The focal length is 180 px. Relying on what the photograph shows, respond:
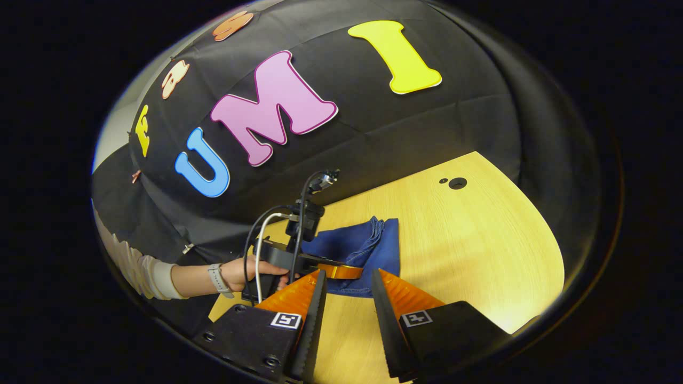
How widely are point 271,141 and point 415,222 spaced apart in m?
0.49

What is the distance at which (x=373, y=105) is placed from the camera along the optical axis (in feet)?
1.28

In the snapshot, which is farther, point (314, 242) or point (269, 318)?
point (314, 242)

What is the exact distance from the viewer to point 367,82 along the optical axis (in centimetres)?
34.5

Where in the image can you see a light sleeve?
[140, 272]

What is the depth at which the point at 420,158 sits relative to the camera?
0.49 meters

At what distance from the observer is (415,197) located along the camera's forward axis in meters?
0.43

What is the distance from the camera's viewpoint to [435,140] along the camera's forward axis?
43.8 cm

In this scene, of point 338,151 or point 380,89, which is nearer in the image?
point 380,89

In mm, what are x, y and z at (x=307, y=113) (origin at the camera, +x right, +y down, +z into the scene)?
(-98, -262, 419)

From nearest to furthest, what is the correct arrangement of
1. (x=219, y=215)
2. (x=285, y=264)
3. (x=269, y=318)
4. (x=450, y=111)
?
(x=269, y=318)
(x=285, y=264)
(x=450, y=111)
(x=219, y=215)

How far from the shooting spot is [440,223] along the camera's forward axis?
30.8cm

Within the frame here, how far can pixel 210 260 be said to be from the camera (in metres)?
0.74

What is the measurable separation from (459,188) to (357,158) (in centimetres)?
31.3

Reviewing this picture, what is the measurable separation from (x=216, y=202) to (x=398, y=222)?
2.505 feet

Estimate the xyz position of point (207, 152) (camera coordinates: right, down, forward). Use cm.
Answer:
(-52.5, -19.1, 49.3)

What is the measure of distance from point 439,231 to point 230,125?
0.69 metres

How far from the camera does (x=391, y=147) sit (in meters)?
0.47
